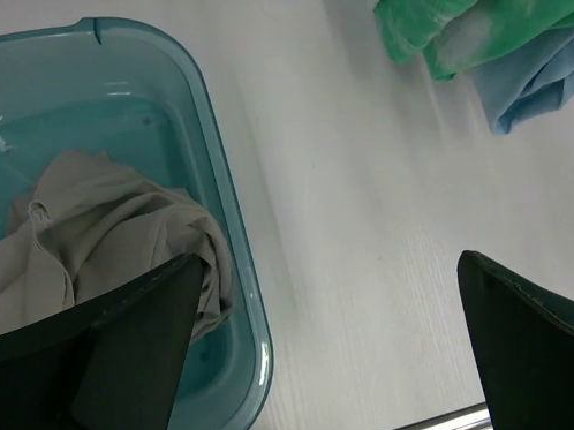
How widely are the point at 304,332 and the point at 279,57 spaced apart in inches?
11.29

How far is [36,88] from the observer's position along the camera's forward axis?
0.414 m

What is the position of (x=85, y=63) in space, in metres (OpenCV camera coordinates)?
(-0.175, -0.132, 0.404)

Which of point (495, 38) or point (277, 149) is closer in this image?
point (495, 38)

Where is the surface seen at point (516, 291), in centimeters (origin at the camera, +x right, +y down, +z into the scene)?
(5.3, 1.8, 10.0)

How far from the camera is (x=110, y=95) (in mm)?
443

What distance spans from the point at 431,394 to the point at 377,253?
0.153 meters

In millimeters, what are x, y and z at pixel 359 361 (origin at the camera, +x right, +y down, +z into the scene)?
(72, 145, 444)

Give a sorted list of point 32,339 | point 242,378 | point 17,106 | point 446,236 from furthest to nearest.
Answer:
1. point 446,236
2. point 17,106
3. point 242,378
4. point 32,339

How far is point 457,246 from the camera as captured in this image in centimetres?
47.1

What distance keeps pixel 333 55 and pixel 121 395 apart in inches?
17.71

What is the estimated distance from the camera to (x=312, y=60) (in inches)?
18.96

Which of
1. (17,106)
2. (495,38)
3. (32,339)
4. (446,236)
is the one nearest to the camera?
(32,339)

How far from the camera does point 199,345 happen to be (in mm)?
428

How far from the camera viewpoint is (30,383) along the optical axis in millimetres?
70

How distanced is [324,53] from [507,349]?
1.424ft

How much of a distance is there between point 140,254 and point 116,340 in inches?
7.59

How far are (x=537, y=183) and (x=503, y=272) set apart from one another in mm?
446

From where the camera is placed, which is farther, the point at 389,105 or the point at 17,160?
the point at 389,105

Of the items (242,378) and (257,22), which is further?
(257,22)

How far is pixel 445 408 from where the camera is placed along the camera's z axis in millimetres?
446

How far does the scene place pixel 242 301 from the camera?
1.202 feet

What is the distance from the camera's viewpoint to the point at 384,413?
1.442ft
